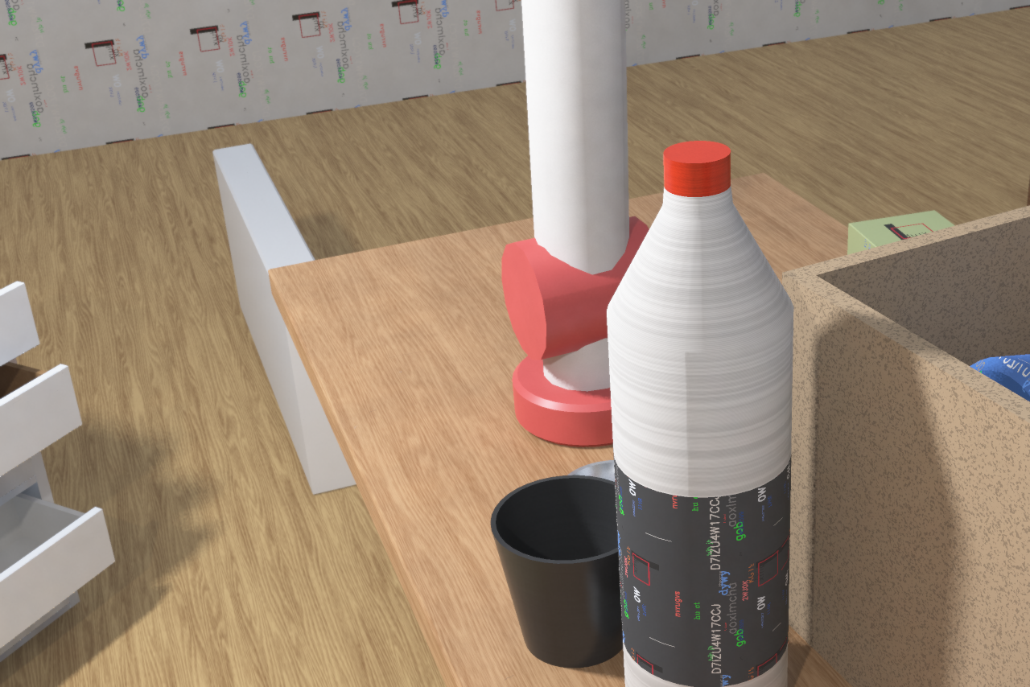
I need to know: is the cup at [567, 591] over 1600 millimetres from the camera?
no
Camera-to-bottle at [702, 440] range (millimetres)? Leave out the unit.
654
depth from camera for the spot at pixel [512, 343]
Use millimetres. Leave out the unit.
1169
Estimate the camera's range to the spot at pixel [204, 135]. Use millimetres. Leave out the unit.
3696
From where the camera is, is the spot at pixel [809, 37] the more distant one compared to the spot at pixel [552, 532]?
yes
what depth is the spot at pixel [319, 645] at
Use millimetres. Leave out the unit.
1788
